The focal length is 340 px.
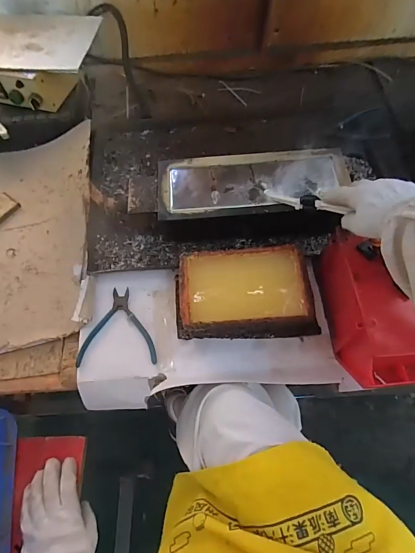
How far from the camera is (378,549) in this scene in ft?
1.271

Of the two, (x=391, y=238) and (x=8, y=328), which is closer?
(x=391, y=238)

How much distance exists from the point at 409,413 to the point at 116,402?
1132 millimetres

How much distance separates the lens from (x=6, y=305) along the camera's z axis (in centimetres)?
64.4

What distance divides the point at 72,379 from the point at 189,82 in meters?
0.795

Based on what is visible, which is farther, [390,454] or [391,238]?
[390,454]

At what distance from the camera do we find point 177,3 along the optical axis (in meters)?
0.827

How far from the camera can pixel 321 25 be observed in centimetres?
88.8

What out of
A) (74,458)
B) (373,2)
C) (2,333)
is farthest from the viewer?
(373,2)

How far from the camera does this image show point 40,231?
2.345ft

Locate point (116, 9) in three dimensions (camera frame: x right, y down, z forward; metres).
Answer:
(-0.212, -0.624, 0.802)

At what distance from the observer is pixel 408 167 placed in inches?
30.70

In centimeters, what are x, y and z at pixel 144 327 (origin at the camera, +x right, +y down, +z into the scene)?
(-10.7, 8.6, 58.2)

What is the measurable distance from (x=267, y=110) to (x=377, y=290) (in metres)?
0.570

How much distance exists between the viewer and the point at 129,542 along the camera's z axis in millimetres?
897

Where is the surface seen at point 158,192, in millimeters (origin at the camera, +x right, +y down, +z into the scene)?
(-87, -151, 614)

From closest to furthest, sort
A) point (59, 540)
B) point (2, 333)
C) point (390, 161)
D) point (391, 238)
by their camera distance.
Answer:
point (391, 238) < point (59, 540) < point (2, 333) < point (390, 161)

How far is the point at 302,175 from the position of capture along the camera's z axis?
2.027 feet

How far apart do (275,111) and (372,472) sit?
50.67 inches

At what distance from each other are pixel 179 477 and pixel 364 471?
1049 mm

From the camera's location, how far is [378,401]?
1.278 metres

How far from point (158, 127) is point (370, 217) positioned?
0.598m

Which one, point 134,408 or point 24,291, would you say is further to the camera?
point 24,291
